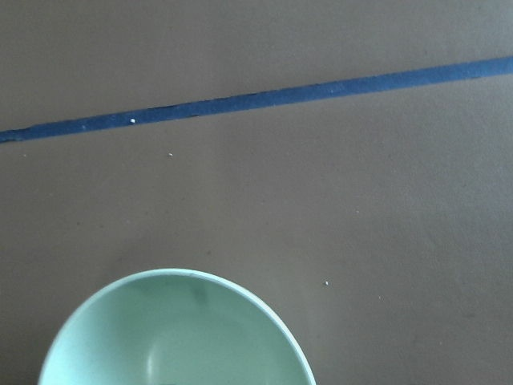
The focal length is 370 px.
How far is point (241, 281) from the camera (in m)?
0.226
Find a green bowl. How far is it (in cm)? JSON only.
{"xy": [175, 333], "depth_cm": 21.8}
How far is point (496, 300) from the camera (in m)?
0.205
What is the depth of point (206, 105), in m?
0.238
